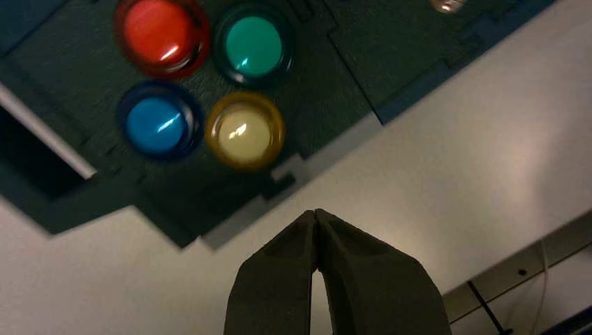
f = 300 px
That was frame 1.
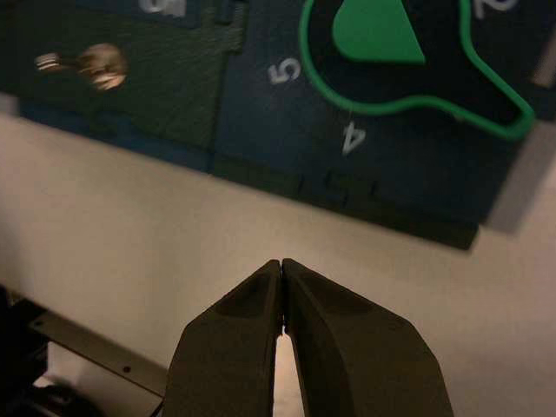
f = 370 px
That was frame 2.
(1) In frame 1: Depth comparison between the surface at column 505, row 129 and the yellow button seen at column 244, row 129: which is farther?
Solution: surface at column 505, row 129
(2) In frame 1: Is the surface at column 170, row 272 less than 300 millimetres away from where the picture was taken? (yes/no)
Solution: yes
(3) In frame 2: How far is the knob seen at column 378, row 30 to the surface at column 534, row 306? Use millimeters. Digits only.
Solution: 187
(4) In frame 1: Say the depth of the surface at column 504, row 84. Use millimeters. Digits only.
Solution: 228
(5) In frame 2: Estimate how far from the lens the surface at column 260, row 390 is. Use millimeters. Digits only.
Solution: 69
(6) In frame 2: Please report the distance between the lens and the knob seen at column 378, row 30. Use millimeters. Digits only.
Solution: 116
